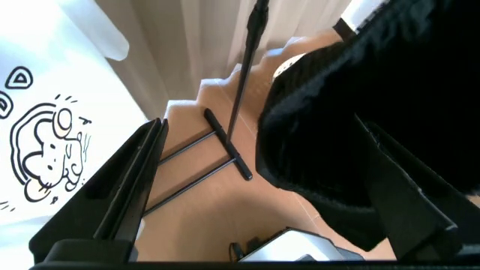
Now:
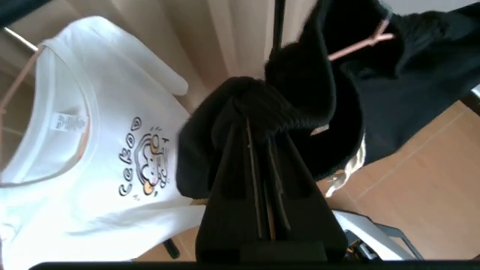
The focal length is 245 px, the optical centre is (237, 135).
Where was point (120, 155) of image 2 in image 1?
out of view
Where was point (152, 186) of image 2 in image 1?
[47, 188]
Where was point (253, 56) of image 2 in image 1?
[221, 41]
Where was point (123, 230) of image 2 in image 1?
out of view
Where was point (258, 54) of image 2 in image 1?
[227, 39]
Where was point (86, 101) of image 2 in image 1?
out of view
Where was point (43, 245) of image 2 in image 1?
out of view
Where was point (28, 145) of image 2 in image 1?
out of view
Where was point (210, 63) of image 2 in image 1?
[166, 35]
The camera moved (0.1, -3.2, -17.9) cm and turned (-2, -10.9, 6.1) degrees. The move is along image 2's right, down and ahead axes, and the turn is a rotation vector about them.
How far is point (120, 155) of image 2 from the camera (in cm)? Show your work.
Same point in image 1: out of view, so can't triangulate
Estimated depth ≈ 48.9 cm
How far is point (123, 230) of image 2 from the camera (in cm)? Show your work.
Same point in image 1: out of view, so can't triangulate
Estimated depth ≈ 48.4 cm
